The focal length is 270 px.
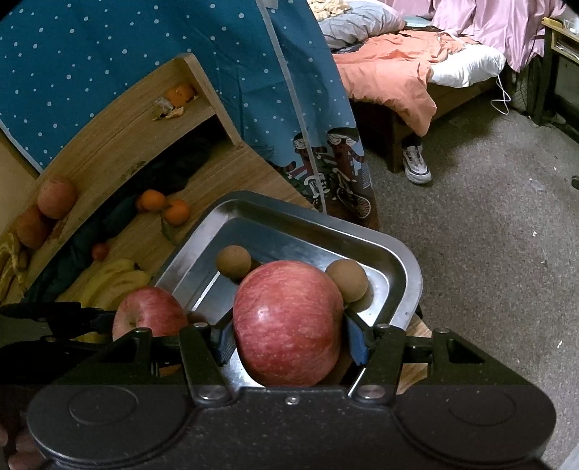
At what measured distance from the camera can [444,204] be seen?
0.994 metres

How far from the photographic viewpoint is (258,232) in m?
0.234

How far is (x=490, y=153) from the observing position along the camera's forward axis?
1037 millimetres

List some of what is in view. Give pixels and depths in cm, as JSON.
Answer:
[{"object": "kiwi", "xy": [347, 280], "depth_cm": 16.3}]

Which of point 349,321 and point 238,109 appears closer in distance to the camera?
point 349,321

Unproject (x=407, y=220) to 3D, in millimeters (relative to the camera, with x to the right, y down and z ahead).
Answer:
(459, -114, 1011)

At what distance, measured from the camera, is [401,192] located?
1.084m

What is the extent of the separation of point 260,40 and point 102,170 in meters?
0.290

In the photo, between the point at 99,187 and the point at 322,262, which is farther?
the point at 99,187

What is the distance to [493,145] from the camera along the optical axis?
105.1 centimetres

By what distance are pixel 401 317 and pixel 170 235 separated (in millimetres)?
235

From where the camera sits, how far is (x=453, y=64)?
0.853 m

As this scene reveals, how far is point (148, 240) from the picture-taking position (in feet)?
0.948

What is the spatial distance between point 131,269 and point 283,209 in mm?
173

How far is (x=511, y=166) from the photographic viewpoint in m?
0.965

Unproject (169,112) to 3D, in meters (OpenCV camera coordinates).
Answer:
(-0.169, -0.188, 0.312)

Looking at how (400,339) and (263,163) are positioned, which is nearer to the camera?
(400,339)

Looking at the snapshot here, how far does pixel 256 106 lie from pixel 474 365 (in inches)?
17.32
